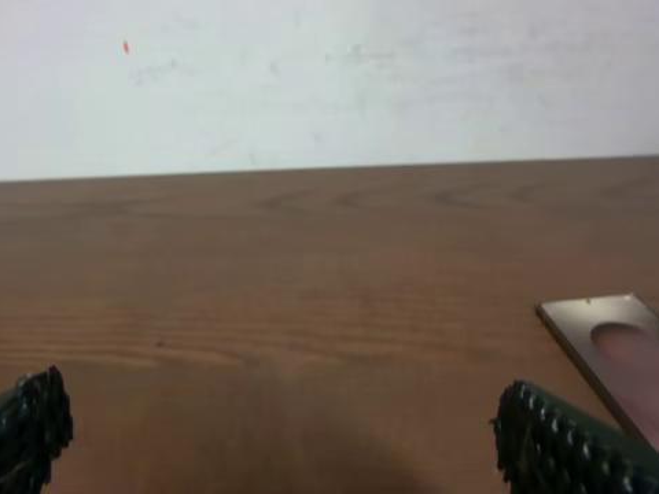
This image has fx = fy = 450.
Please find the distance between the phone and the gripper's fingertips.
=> 30.1 centimetres
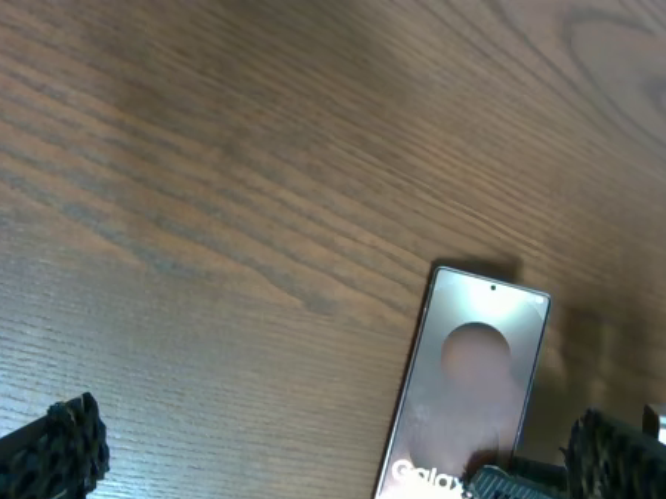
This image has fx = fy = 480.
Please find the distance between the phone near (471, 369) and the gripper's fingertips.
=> 24.3 centimetres
